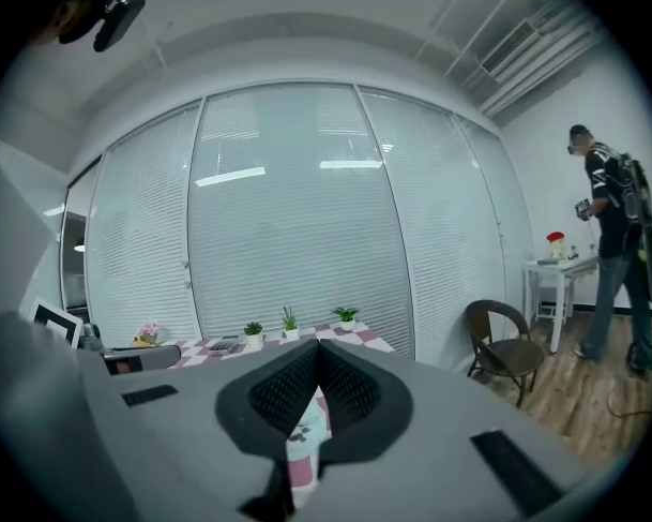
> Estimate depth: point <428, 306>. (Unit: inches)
30.9 in
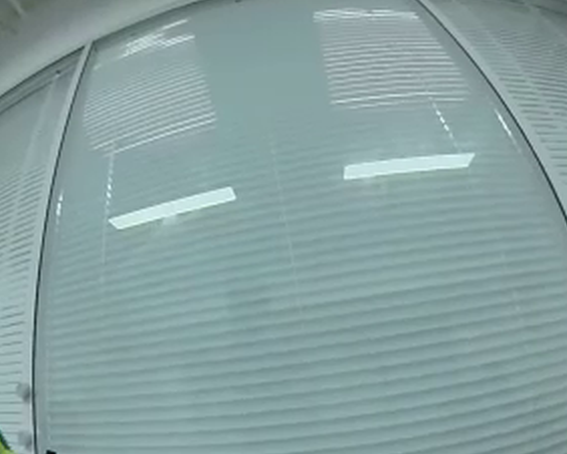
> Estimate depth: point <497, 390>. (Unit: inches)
14.3 in
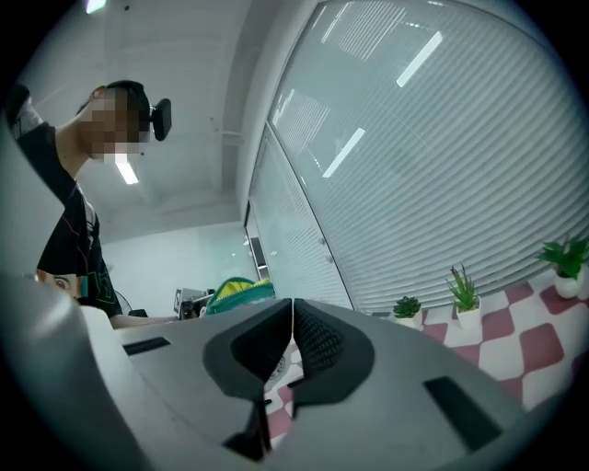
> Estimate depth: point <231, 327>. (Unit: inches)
2.4 in
